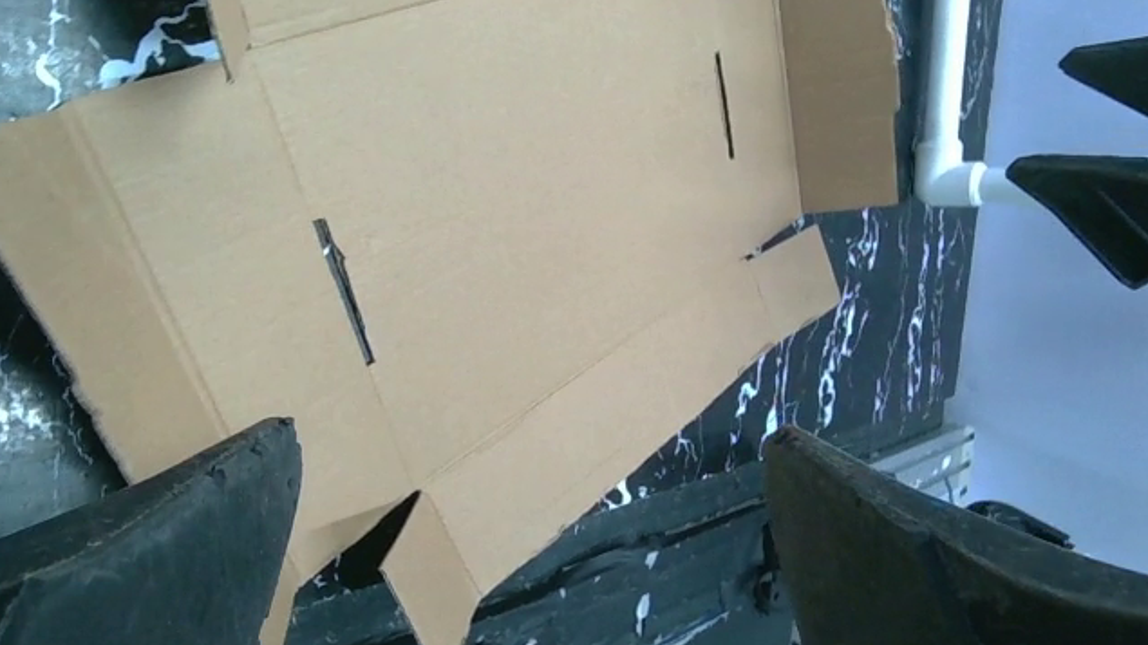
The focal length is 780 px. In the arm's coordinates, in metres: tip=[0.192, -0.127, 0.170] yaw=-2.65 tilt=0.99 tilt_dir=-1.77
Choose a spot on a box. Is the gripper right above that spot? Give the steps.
Box: pixel (398, 235)
Where the gripper would land: (206, 335)
Offset right in the picture ≈ 0.076 m
Offset up in the picture ≈ 0.031 m
Picture right, in the arm's axes = (cos(yaw), sin(yaw)) = (cos(-2.65), sin(-2.65)) = (-0.882, -0.472)
Picture up, in the arm's axes = (-sin(yaw), cos(yaw)) = (0.472, -0.882)
Move = offset right × picture right + offset up × picture up = 0.076 × (-0.882, -0.472) + 0.031 × (0.472, -0.882) = (-0.052, -0.063) m
New position = tip + move = (0.192, -0.127) + (-0.052, -0.063) = (0.140, -0.190) m
Length of the move = √((-0.052)² + (-0.063)²) = 0.082 m
Lined up (within 0.02 m)? 0.082 ≥ 0.02, so no
